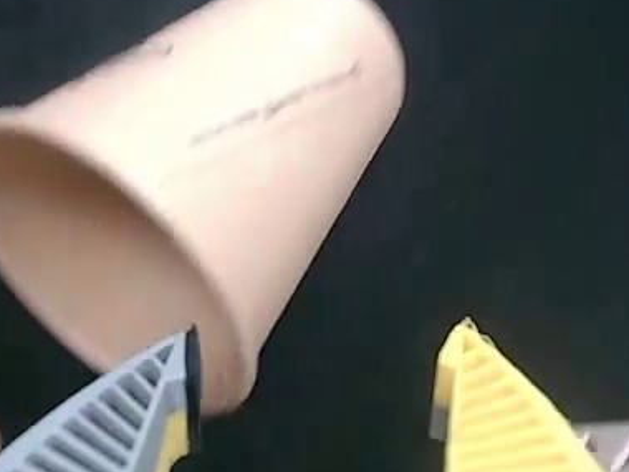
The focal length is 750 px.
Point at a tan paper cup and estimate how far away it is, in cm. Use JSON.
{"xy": [163, 194], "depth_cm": 11.9}
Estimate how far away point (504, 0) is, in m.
0.27
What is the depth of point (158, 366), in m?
0.12
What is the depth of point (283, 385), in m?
0.20
